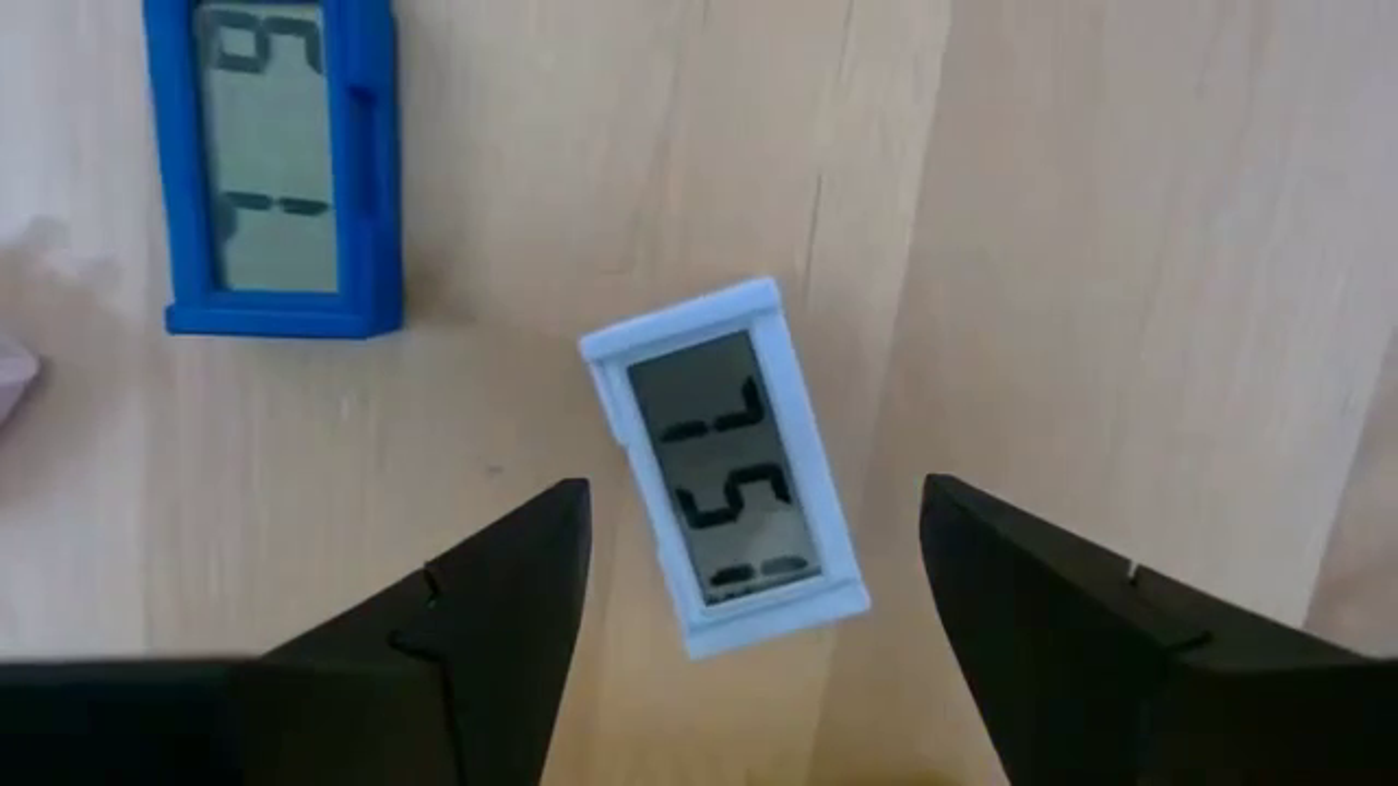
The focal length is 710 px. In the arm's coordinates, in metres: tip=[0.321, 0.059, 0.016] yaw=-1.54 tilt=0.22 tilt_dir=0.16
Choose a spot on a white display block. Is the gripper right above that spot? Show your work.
White display block: at (732, 472)
Where the gripper would land: (758, 480)
Gap right in the image ≈ -0.005 m
Gap up in the image ≈ 0.002 m
Image right, in the arm's axes = (cos(yaw), sin(yaw)) = (cos(-1.54), sin(-1.54)) = (0.031, -1.000)
Image up, in the arm's axes = (-sin(yaw), cos(yaw)) = (1.000, 0.031)
Move = gap right × image right + gap up × image up = -0.005 × (0.031, -1.000) + 0.002 × (1.000, 0.031) = (0.002, 0.005) m
Goal = tip + move = (0.321, 0.059) + (0.002, 0.005) = (0.323, 0.064) m
Length of the move = √(0.002² + 0.005²) = 0.005 m
Lined up (within 0.02 m)? 0.005 < 0.02, so yes
